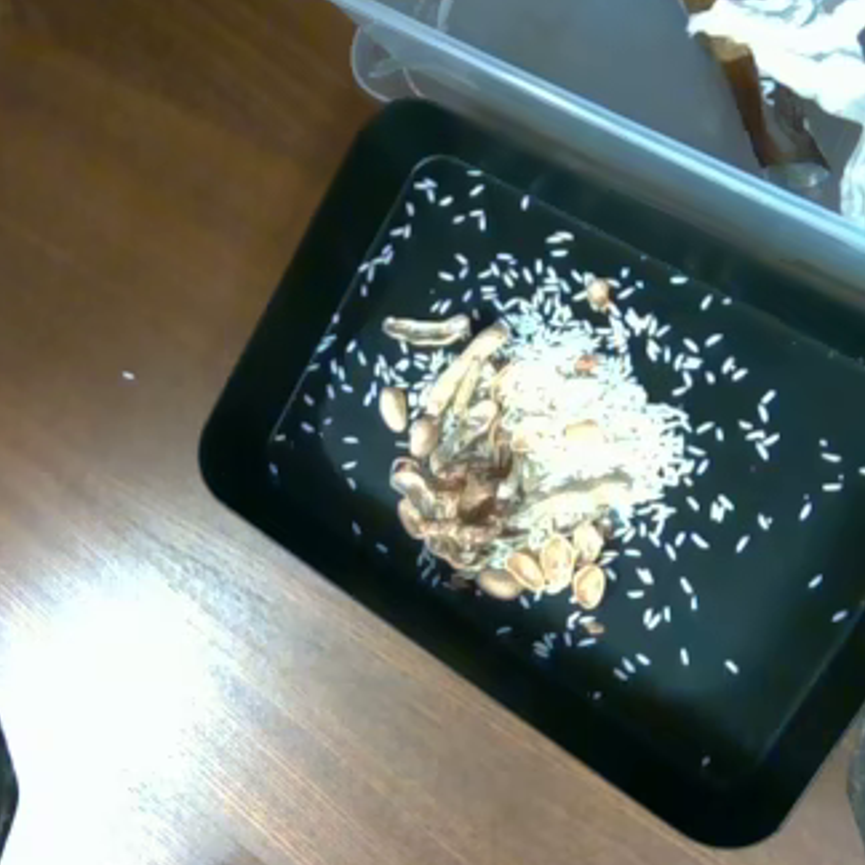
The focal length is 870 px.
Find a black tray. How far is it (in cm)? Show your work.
Position in the image: (708, 735)
Endpoints: (449, 663), (728, 250)
Size in pixels = √((728 - 449)² + (663 - 250)²) = 498 px
Physical size ≈ 20.0 cm
Distance = focal length · physical size / size in pixels = 870 · 20.0 / 498 = 34.9 cm
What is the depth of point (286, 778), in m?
0.404
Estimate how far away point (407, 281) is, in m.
0.386
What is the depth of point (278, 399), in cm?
39.9
